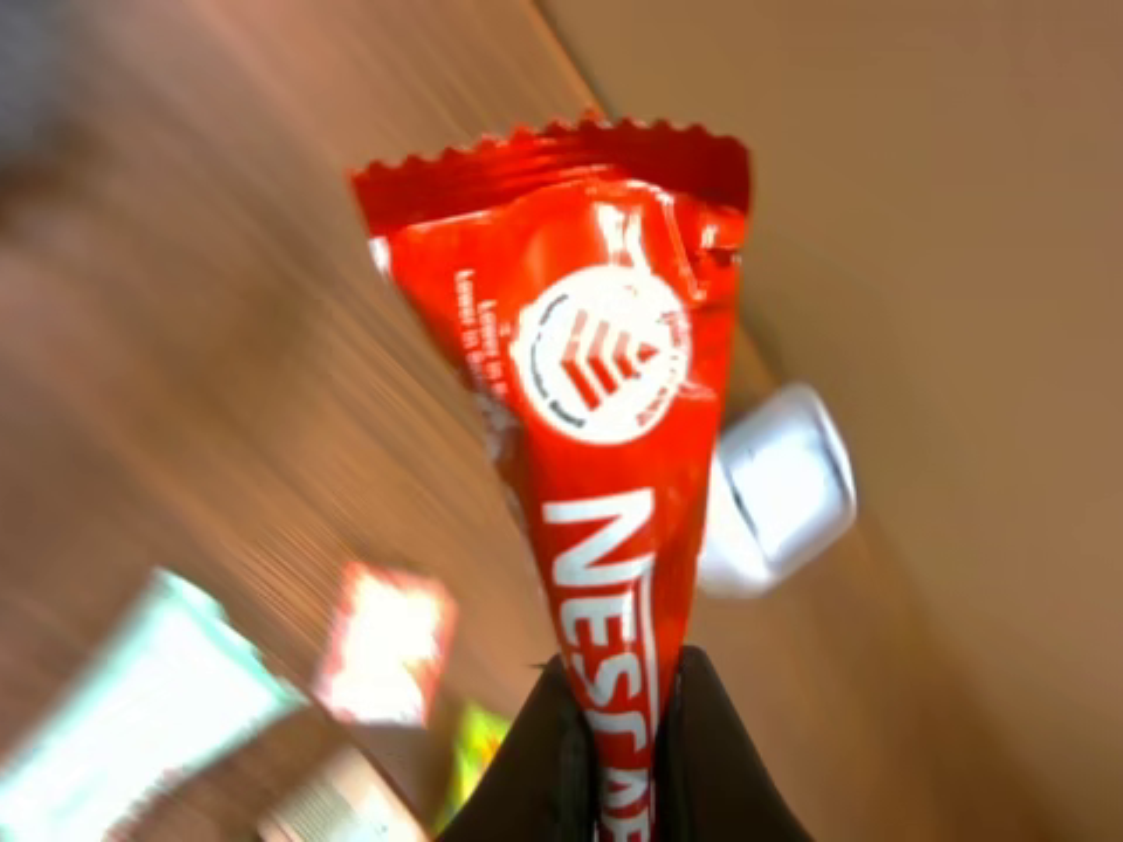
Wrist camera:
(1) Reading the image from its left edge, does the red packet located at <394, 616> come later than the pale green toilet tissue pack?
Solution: yes
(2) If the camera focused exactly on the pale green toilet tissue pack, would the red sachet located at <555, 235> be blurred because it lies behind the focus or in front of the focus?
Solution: in front of the focus
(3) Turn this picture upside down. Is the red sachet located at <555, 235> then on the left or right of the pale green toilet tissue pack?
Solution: left
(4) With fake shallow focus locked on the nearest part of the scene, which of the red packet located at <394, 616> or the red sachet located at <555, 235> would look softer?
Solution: the red packet
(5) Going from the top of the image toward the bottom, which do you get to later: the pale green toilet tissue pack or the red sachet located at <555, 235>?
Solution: the pale green toilet tissue pack
